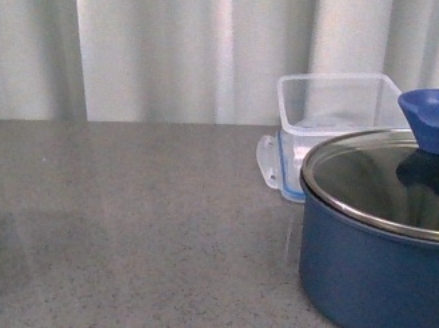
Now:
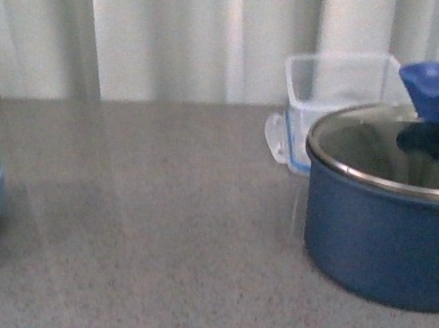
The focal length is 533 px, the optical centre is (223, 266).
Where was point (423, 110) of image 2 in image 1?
[425, 140]
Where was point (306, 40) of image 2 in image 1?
[298, 58]
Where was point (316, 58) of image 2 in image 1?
[309, 77]
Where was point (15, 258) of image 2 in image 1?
out of view
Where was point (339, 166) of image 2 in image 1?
[335, 202]
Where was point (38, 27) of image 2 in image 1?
[21, 46]
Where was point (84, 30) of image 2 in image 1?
[70, 49]
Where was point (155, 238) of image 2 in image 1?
[140, 273]
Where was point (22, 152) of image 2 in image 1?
[3, 178]
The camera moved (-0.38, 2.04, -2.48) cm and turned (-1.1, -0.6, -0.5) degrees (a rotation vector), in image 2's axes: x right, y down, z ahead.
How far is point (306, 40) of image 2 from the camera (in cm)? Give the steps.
Same point in image 1: (298, 58)
Lens distortion: small
Without the rotation = (298, 58) rotated by (1.1, 0.6, 0.5) degrees = (306, 46)
Disparity in y = 46 - 40 = 6 px, too small to triangulate
Depth ≈ 70.9 cm
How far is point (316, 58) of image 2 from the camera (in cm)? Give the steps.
Same point in image 1: (309, 77)
Lens distortion: small
Without the rotation = (309, 77) rotated by (1.1, 0.6, 0.5) degrees = (317, 66)
Disparity in y = 66 - 58 = 8 px, too small to triangulate
Depth ≈ 68.2 cm
